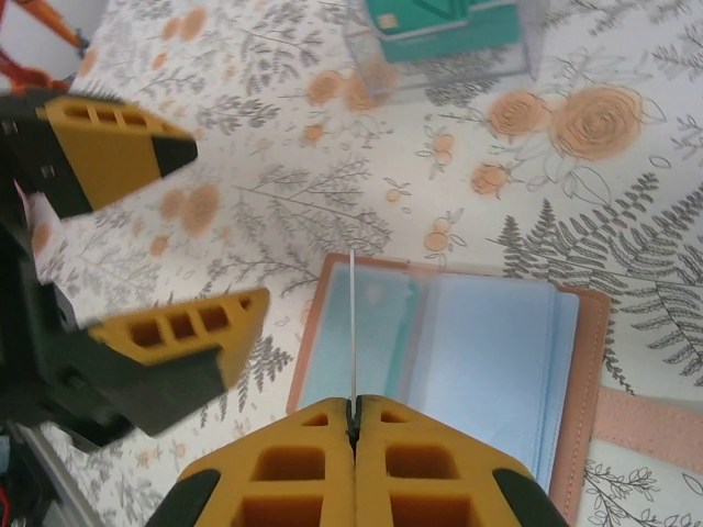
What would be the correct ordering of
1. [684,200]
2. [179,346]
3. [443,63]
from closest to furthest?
[179,346]
[684,200]
[443,63]

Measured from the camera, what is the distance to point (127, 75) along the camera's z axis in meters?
0.496

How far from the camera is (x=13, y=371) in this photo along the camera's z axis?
0.141m

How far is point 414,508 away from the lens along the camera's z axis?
5.9 cm

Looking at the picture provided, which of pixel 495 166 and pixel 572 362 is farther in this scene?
pixel 495 166

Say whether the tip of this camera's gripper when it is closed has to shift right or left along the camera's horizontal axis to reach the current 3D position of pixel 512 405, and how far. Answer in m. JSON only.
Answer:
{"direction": "right", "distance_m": 0.072}

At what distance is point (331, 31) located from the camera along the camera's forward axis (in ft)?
1.097

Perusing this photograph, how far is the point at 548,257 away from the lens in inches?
8.35

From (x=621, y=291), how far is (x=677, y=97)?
9.5 cm

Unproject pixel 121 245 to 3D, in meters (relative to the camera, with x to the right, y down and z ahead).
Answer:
(-0.224, -0.017, 0.416)

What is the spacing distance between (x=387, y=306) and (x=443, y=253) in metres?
0.043

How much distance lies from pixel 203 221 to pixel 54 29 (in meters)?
0.493

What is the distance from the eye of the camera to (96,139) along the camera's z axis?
0.632 feet

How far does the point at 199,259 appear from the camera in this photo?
34.9 centimetres

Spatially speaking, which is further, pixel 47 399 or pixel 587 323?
pixel 587 323

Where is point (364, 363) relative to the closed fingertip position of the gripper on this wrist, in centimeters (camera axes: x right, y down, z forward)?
(0.6, 2.2, 14.8)

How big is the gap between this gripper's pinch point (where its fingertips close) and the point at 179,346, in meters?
0.075

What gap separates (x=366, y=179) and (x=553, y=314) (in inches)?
5.60

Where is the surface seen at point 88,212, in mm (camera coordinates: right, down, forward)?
(-136, -26, 220)

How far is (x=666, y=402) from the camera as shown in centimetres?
17.5

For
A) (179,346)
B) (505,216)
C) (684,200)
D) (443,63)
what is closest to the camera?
(179,346)

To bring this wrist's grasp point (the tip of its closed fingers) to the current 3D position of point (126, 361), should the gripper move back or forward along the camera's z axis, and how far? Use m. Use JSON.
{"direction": "forward", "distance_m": 0.037}

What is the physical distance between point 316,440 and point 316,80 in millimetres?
308

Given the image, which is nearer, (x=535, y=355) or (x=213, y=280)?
(x=535, y=355)

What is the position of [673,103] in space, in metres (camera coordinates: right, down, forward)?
(0.149, -0.074, 0.199)

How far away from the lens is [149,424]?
155 millimetres

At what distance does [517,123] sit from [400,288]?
11.1 centimetres
